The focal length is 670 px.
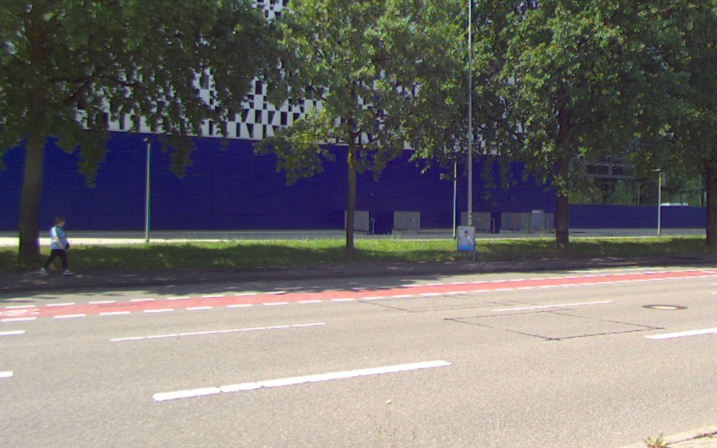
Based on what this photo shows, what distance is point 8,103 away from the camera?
1892 centimetres

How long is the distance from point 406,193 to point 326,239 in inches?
528

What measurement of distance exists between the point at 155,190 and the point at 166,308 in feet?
79.6

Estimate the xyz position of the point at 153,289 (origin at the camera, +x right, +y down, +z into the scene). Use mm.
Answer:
(-4346, 1351, 14875)

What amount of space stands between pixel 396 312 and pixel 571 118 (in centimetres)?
1960

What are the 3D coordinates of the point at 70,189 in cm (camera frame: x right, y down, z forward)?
(-1362, -160, 3321)

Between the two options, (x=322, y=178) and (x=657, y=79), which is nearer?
(x=657, y=79)

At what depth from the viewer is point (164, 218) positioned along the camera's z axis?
3501 cm

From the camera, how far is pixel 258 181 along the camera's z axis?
3695 cm

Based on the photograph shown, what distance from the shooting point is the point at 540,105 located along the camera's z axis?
80.9 feet

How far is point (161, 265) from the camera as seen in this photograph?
797 inches

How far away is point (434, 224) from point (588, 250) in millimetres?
14815

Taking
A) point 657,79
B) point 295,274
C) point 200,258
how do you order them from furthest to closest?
point 657,79, point 200,258, point 295,274

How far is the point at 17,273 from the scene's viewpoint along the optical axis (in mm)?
17563

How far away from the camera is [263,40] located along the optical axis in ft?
64.3

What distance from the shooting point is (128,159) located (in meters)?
34.2

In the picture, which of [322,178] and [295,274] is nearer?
[295,274]

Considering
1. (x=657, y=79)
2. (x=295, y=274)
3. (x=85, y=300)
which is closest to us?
(x=85, y=300)

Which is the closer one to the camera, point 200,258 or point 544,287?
point 544,287

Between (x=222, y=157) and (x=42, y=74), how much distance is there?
17.6 metres

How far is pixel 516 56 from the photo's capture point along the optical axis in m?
26.0

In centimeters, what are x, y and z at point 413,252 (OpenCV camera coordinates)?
(208, 103, 2478)

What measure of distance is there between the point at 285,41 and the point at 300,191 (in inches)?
740
